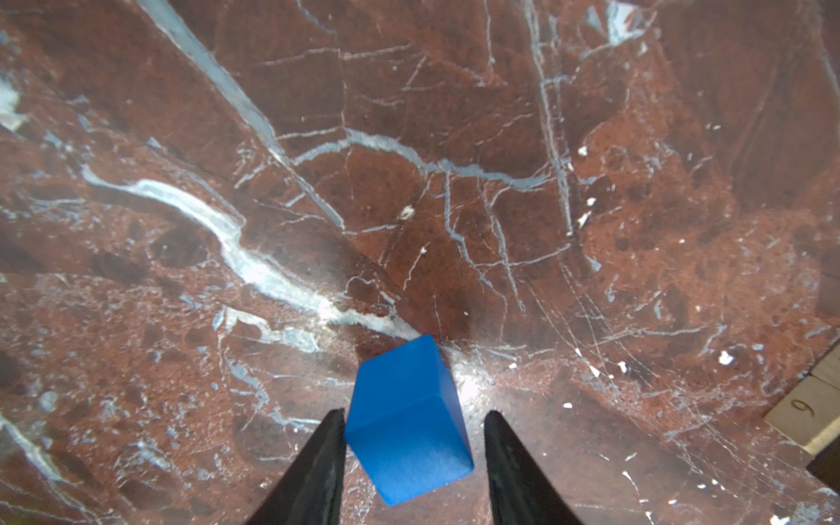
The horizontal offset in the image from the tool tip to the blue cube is 3 mm to the left.
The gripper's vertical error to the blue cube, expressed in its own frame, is 11 mm up.
